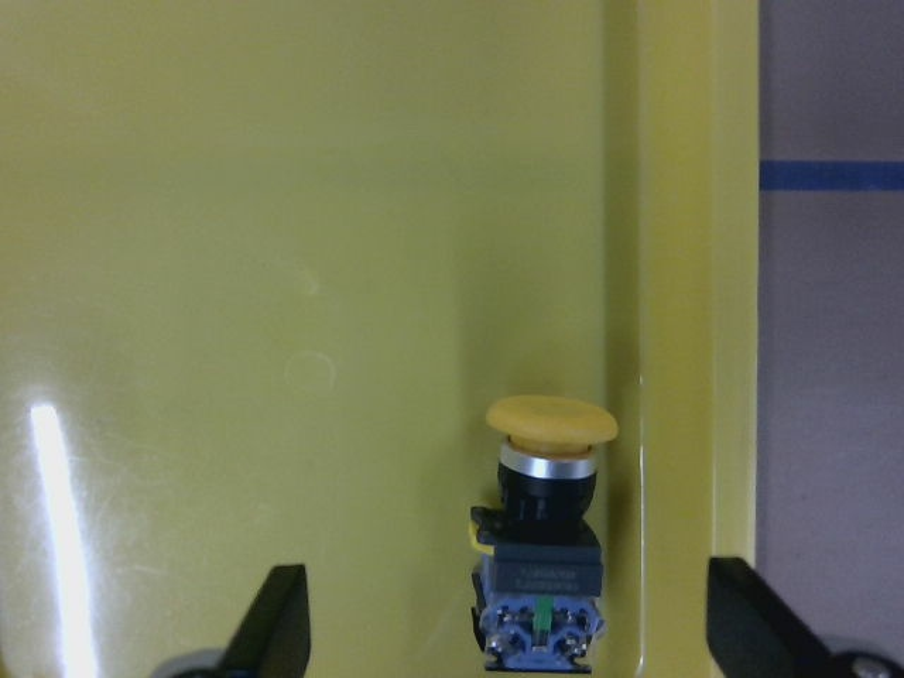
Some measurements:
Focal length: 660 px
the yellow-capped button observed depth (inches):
7.3
